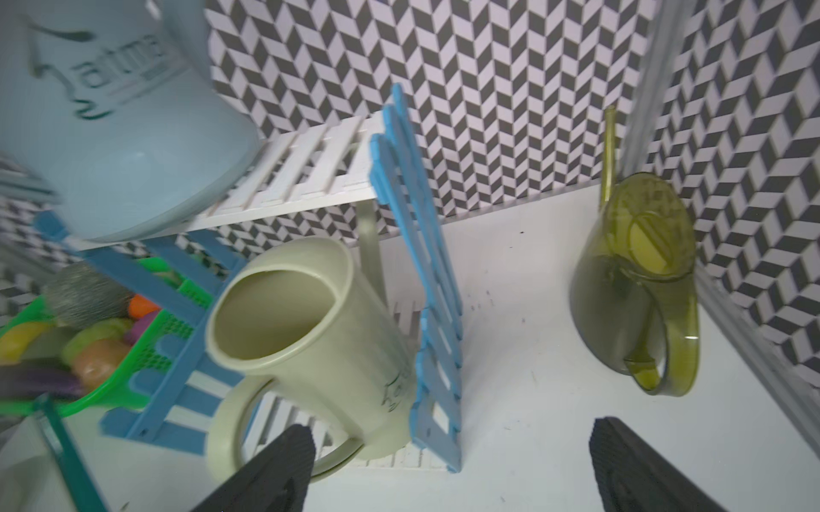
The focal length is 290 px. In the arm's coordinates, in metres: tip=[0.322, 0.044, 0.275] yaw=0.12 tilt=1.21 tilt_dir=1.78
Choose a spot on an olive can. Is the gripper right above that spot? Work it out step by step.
Olive can: at (635, 284)
Going straight down, the gripper lands at: (487, 504)
Offset right in the picture ≈ 0.159 m
Offset up in the picture ≈ 0.136 m
Picture right, in the arm's axes = (cos(yaw), sin(yaw)) = (cos(0.12), sin(0.12)) = (0.993, 0.120)
Picture up, in the arm's axes = (-sin(yaw), cos(yaw)) = (-0.120, 0.993)
Move = offset right × picture right + offset up × picture up = 0.159 × (0.993, 0.120) + 0.136 × (-0.120, 0.993) = (0.142, 0.154) m
Target = tip + move = (0.322, 0.044) + (0.142, 0.154) = (0.464, 0.198) m
Distance to move = √(0.142² + 0.154²) = 0.209 m
Lined up (within 0.02 m)? 0.209 ≥ 0.02, so no
